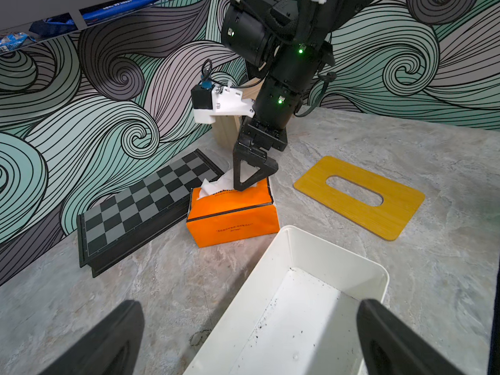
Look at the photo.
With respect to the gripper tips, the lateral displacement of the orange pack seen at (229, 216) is 3.3cm to the left.
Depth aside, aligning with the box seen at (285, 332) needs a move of 4.8cm to the right and 21.2cm down.
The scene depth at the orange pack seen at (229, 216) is 38.2cm.
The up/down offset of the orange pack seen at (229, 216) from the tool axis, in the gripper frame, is 13.1cm down.
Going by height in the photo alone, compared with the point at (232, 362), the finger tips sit higher.
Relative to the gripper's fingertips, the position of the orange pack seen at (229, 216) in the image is higher.
